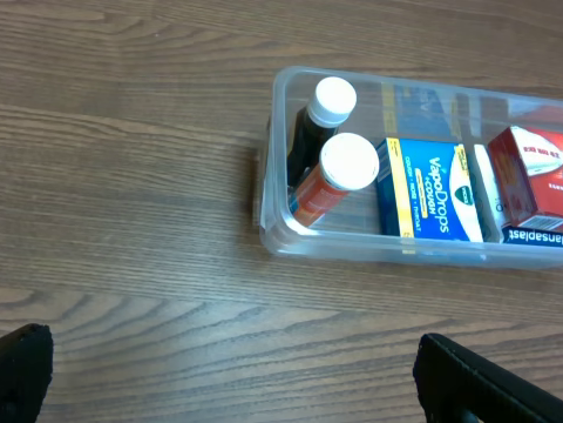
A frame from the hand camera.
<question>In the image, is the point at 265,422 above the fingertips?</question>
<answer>no</answer>
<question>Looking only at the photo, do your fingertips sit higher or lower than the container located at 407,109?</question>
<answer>lower</answer>
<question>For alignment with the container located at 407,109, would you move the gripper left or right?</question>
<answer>right</answer>
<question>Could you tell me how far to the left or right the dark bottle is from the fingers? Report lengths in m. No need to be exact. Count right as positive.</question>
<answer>+0.06</answer>
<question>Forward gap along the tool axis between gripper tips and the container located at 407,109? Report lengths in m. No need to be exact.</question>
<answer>0.26</answer>
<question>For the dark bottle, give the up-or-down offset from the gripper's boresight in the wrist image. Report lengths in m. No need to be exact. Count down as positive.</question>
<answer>-0.02</answer>
